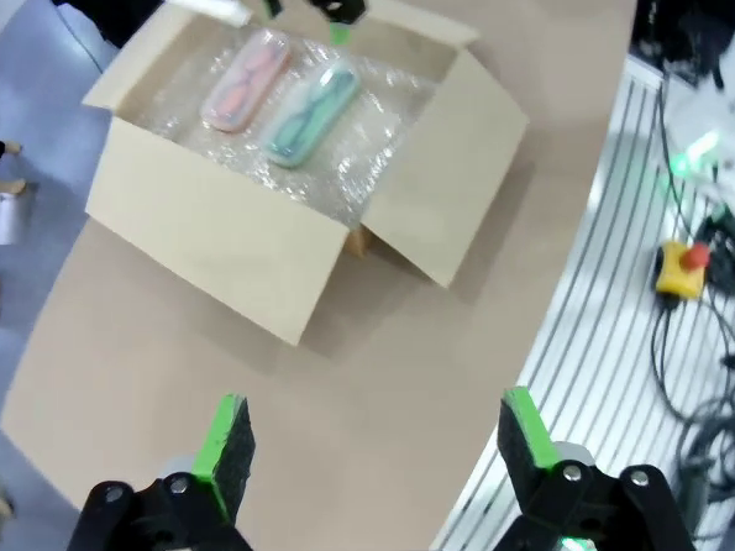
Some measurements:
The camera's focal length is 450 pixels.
Checking pixel (61, 264) against pixel (484, 500), the one with less depth is pixel (484, 500).
In this image, the depth of pixel (384, 431) is roughly forty-seven centimetres.
In camera coordinates, pixel (625, 182) has a depth of sixty-seven centimetres.
